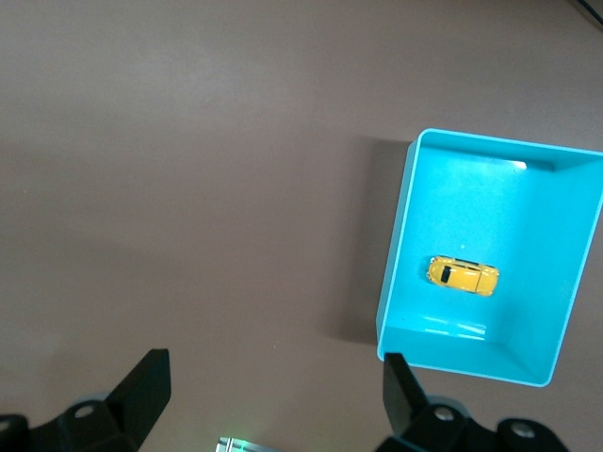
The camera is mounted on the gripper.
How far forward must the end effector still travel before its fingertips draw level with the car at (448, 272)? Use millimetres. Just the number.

376

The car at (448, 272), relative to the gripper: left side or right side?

right

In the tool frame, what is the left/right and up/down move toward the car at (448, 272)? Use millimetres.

right by 232 / down by 52

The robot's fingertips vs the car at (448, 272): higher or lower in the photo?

lower

